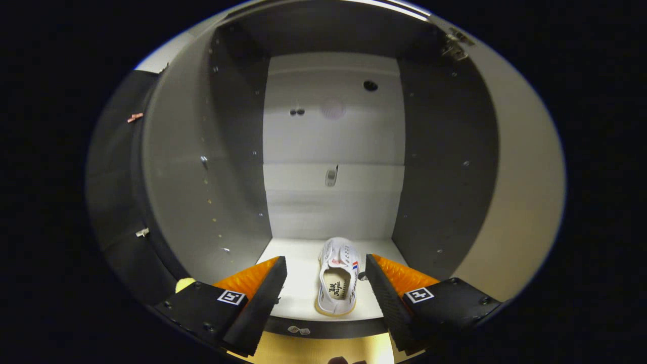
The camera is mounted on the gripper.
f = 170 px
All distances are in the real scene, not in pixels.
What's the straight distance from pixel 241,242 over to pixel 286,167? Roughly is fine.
approximately 0.22 metres

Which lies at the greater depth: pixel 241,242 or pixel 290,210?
pixel 290,210

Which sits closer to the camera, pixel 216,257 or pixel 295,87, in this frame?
pixel 216,257

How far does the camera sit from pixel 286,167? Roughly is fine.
approximately 0.38 metres

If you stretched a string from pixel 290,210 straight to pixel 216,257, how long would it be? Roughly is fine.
approximately 0.24 metres

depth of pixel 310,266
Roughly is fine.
approximately 0.32 metres

